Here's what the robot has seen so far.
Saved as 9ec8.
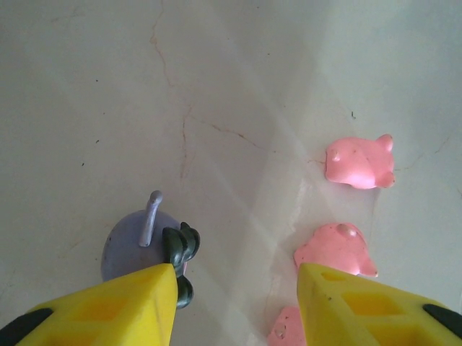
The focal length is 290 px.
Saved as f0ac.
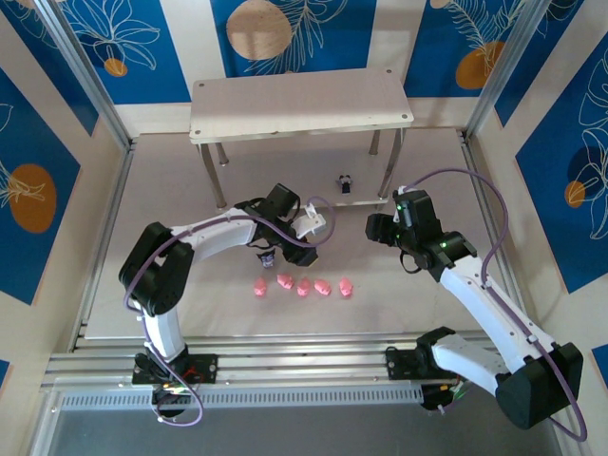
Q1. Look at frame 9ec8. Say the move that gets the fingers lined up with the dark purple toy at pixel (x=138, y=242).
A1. 34 millimeters to the left and 7 millimeters up

